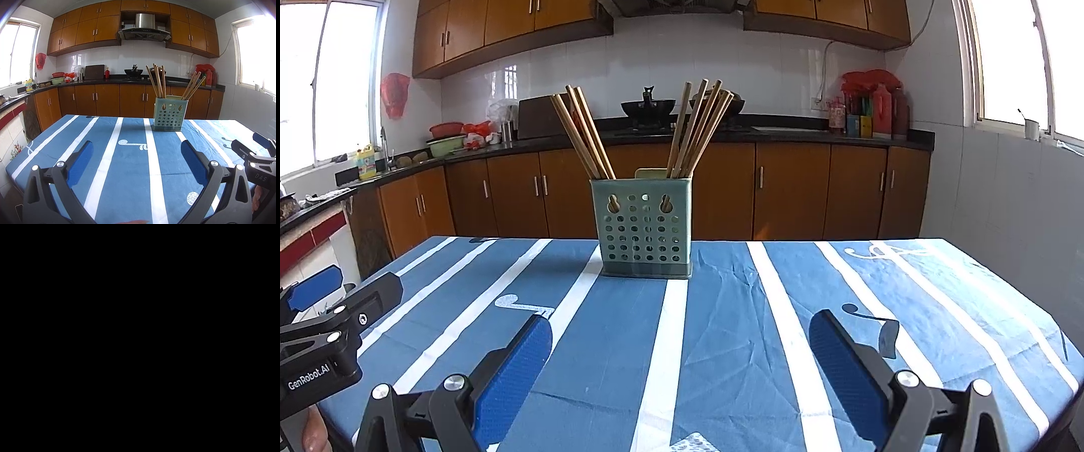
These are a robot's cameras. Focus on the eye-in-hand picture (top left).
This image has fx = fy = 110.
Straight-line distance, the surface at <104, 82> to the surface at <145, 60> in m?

0.95

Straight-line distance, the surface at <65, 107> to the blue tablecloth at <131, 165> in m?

1.83

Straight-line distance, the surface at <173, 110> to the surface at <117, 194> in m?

0.35

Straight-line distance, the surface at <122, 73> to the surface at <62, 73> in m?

1.30

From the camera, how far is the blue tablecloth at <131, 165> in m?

0.25

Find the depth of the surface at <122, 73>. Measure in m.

1.95

